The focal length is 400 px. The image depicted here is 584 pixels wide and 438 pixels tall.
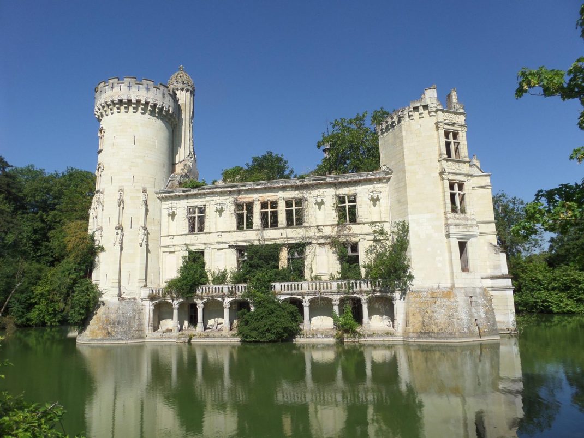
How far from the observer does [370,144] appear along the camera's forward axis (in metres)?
43.1

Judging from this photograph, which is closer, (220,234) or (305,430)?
(305,430)

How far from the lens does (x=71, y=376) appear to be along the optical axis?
1795cm

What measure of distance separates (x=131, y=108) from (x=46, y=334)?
21.0 metres

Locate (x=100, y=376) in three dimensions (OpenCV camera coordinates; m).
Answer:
(-8.70, 7.15, 18.02)

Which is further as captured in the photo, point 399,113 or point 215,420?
point 399,113

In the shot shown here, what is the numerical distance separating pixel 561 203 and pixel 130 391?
15.4 m

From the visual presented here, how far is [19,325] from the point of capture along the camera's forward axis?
38781 millimetres

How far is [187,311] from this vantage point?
30.9 m

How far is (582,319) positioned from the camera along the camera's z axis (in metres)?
33.6

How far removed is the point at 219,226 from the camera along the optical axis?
31.2 metres

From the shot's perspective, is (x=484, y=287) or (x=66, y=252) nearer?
(x=484, y=287)

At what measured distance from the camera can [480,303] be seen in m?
25.0

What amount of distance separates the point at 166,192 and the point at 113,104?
26.6ft

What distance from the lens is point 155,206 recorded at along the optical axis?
105ft

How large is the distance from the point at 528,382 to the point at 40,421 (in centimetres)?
1595

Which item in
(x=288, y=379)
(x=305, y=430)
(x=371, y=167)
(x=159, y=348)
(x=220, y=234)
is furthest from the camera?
(x=371, y=167)

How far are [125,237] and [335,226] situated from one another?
16.0 meters

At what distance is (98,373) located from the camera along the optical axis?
735 inches

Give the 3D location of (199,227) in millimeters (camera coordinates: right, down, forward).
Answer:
(-7521, 666, 32312)

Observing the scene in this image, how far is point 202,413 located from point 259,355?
9608mm

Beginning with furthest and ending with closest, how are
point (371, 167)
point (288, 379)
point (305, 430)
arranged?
point (371, 167) → point (288, 379) → point (305, 430)

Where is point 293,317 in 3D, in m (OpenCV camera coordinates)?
(0.09, 6.48, 26.23)
